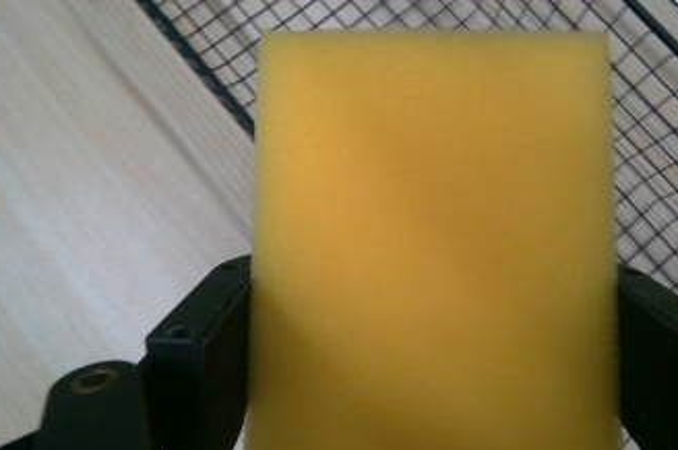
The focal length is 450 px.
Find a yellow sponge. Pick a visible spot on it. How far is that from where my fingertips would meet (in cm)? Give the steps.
Where the fingertips would meet: pixel (413, 273), depth ~ 11.2 cm
Yellow sponge: pixel (435, 256), depth ~ 7.8 cm
Forward = object depth - fingertip depth = 7.8 - 11.2 = -3.4 cm
Right of the fingertips ~ 0.1 cm
Down from the fingertips ~ -0.5 cm
Straight-line distance = sqrt(forward**2 + right**2 + down**2) = sqrt((-3.4)**2 + 0.1**2 + (-0.5)**2) = 3.4 cm
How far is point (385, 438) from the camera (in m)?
0.076
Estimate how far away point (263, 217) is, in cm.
8.0
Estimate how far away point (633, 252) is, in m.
0.235
